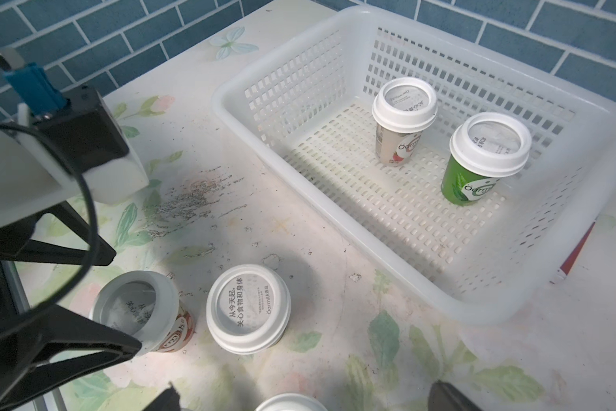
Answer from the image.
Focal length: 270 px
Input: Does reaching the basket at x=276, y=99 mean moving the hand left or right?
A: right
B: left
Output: B
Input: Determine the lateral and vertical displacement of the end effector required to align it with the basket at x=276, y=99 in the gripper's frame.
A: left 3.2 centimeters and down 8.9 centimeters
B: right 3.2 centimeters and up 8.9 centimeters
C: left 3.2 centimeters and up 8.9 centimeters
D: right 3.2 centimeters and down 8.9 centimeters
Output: C
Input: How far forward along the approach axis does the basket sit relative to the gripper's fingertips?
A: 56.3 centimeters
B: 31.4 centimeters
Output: B
